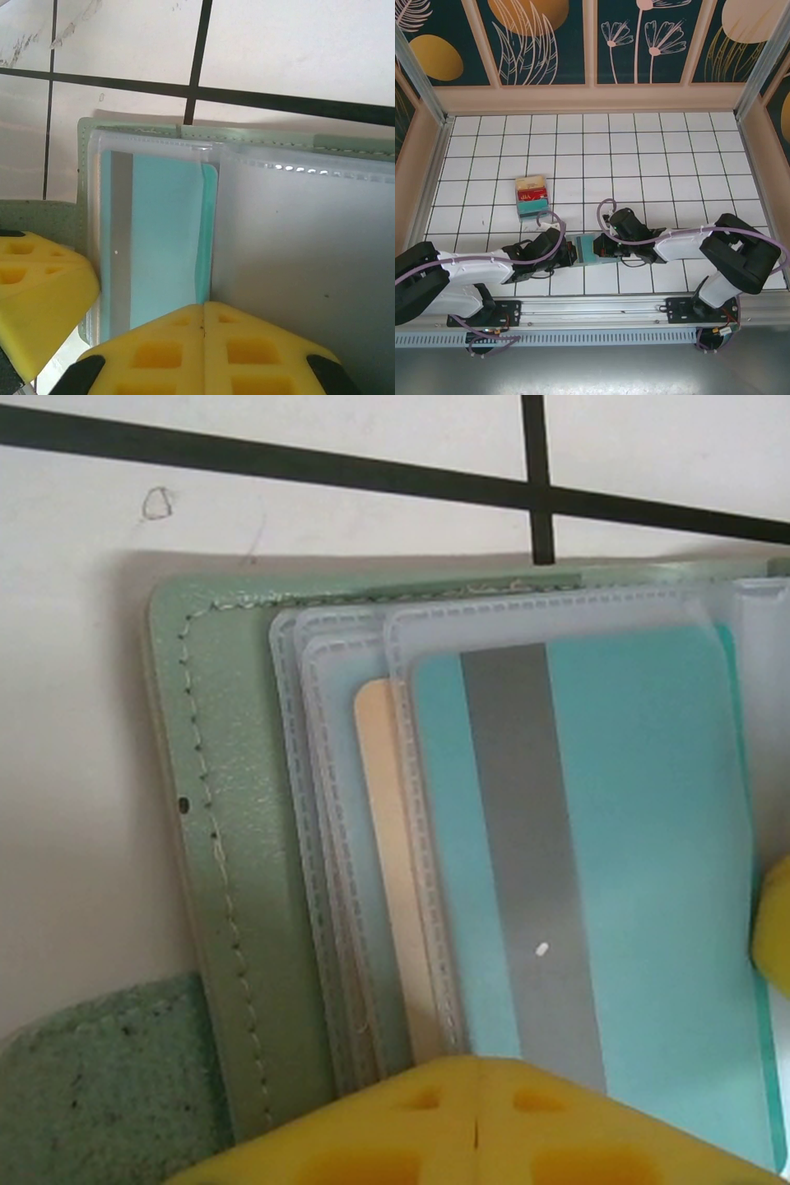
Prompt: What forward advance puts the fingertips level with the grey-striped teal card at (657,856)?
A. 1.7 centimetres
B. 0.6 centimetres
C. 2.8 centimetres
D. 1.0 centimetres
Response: C.

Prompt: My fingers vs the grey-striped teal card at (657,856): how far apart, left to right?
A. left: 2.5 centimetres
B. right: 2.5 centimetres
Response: B.

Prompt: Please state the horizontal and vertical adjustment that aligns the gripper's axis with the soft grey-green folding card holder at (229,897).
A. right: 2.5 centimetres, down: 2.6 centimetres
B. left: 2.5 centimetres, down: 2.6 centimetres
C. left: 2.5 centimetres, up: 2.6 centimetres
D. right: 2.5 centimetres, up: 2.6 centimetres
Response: C.

